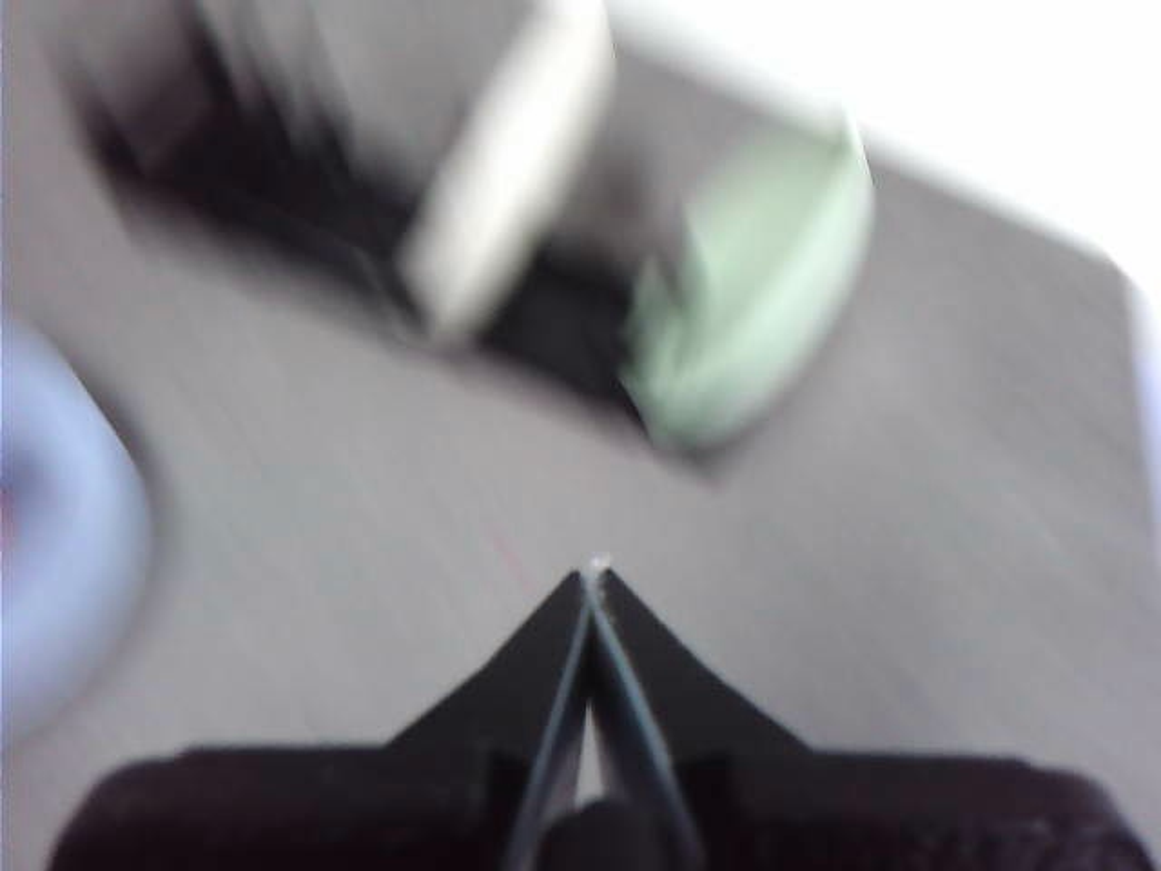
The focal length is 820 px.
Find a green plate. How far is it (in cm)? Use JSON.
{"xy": [744, 293], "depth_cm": 49.2}
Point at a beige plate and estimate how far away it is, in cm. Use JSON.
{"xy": [499, 164], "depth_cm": 38.6}
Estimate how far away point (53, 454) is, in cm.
43.4
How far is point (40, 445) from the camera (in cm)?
43.5
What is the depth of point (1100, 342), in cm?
74.7
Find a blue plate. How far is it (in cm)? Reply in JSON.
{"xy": [55, 547], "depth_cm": 41.2}
